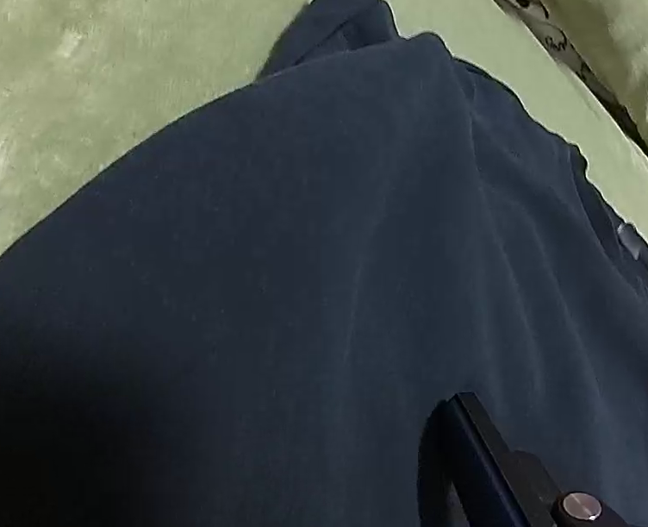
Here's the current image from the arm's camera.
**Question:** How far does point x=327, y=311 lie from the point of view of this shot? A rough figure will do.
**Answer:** 5 in

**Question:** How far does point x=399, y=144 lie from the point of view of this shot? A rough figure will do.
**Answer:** 6 in

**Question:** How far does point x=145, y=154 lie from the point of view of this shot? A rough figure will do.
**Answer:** 5 in

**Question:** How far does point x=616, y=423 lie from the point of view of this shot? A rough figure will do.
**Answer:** 8 in

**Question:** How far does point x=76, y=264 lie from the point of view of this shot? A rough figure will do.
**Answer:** 4 in

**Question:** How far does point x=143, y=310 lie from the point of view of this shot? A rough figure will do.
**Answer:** 4 in

